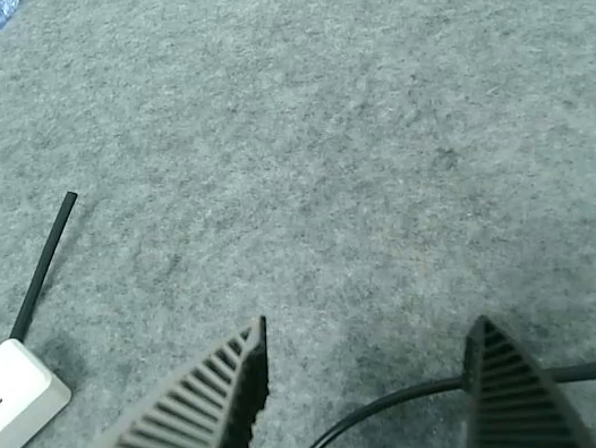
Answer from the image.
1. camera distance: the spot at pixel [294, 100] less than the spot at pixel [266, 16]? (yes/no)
yes
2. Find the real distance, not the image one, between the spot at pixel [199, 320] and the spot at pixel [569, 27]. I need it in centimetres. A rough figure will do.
22cm
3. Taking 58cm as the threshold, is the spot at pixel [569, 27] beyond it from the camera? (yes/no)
no
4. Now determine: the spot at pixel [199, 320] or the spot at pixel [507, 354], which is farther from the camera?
the spot at pixel [199, 320]
